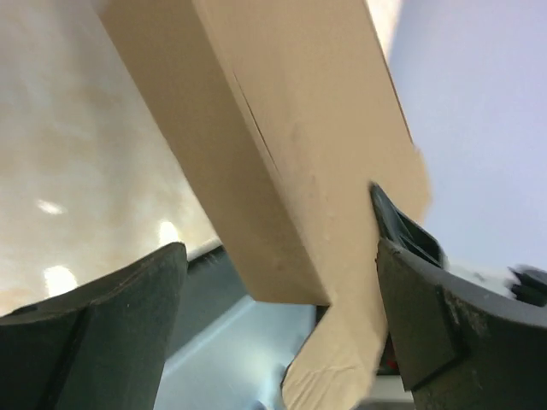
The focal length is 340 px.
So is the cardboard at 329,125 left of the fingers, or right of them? I'd say right.
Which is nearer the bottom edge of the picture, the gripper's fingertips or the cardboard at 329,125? The gripper's fingertips are closer to the bottom edge than the cardboard at 329,125.
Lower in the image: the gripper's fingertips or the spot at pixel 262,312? The spot at pixel 262,312 is lower in the image.
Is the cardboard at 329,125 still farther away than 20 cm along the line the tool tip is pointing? No.
